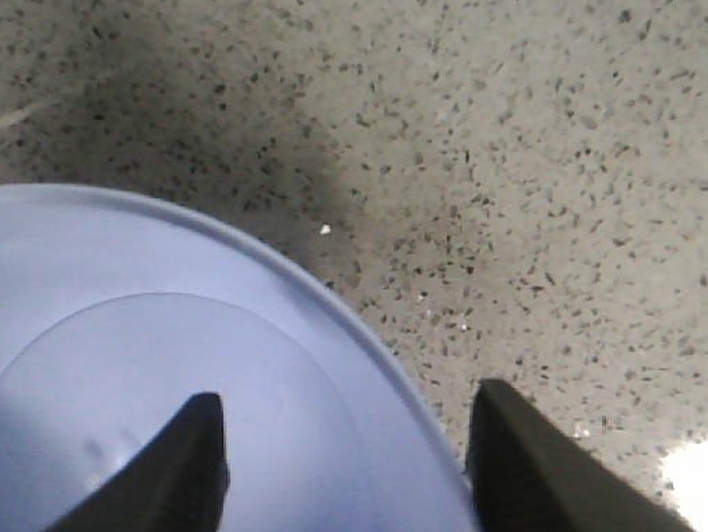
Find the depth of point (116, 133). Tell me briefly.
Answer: Somewhere near 7.4 inches.
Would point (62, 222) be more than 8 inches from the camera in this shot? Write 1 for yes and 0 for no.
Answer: 0
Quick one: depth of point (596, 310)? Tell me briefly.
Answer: Maybe 7.1 inches.
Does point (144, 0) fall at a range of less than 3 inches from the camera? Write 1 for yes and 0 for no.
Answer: 0
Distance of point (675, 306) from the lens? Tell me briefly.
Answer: 7.0 inches from the camera.
